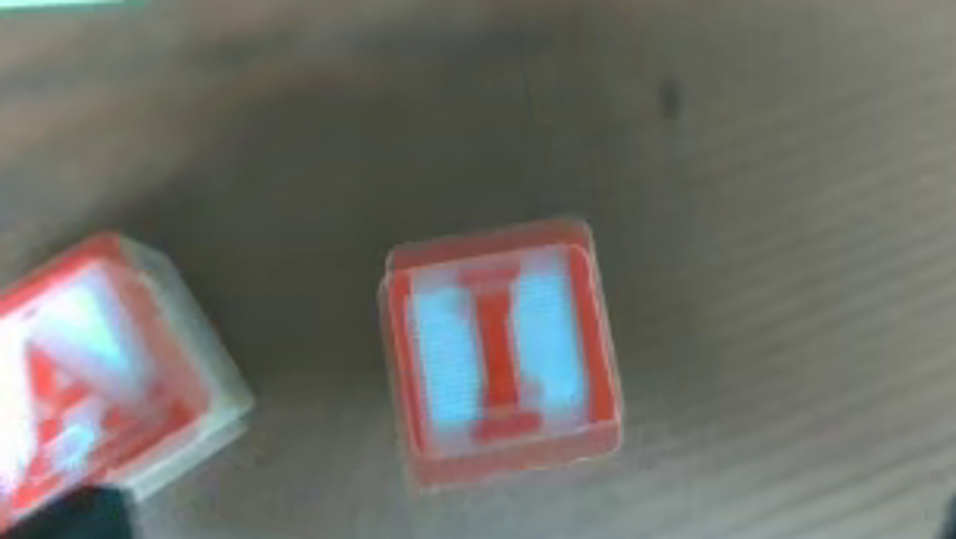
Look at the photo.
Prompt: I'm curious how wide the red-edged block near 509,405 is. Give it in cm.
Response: 3.0 centimeters.

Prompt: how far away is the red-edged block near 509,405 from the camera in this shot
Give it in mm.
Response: 139 millimeters.

